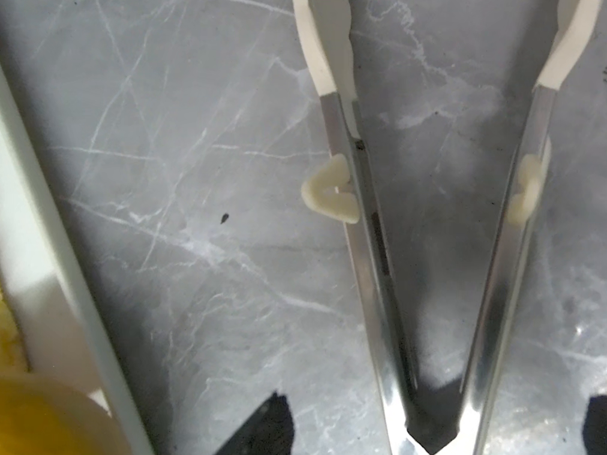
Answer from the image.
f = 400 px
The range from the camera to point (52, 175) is 8 in.
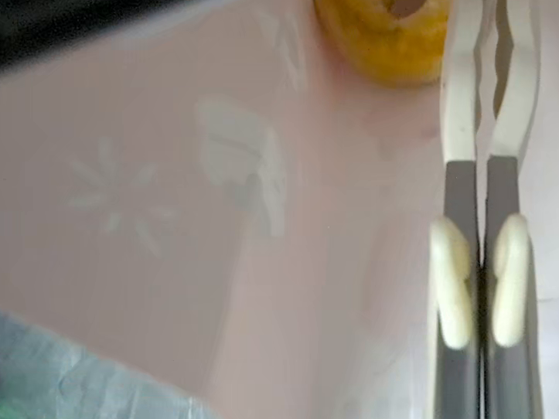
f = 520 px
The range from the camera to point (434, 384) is 3 in.
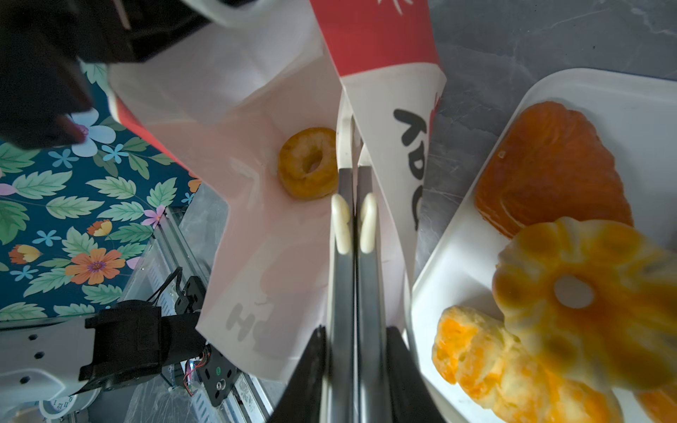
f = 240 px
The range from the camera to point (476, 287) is 9 in.
